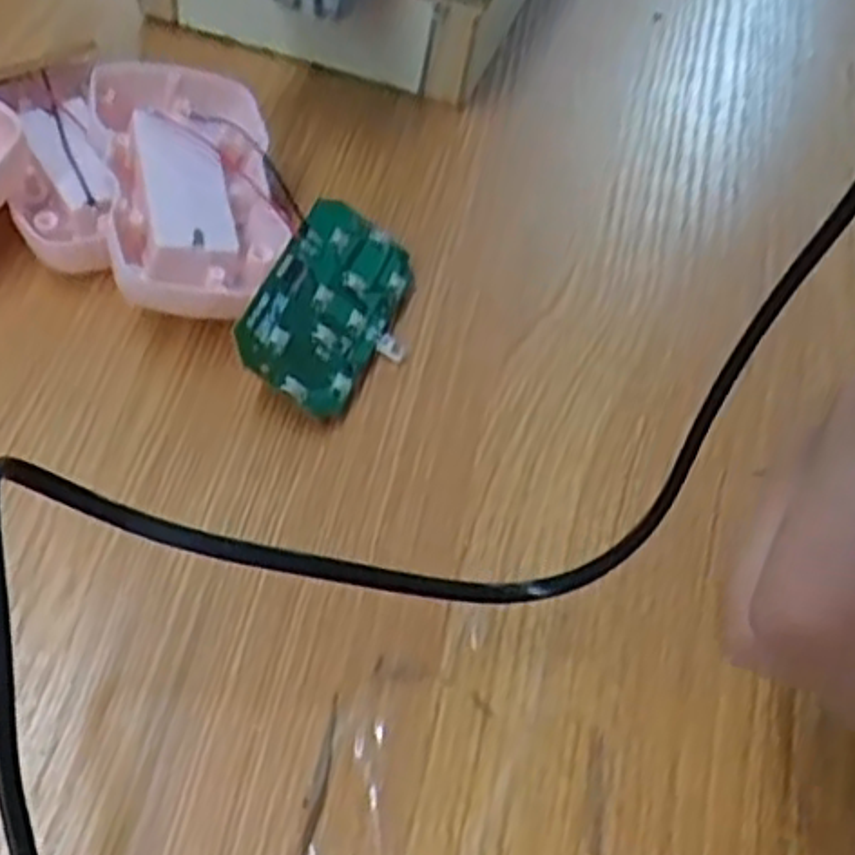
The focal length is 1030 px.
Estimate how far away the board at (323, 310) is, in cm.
30.6
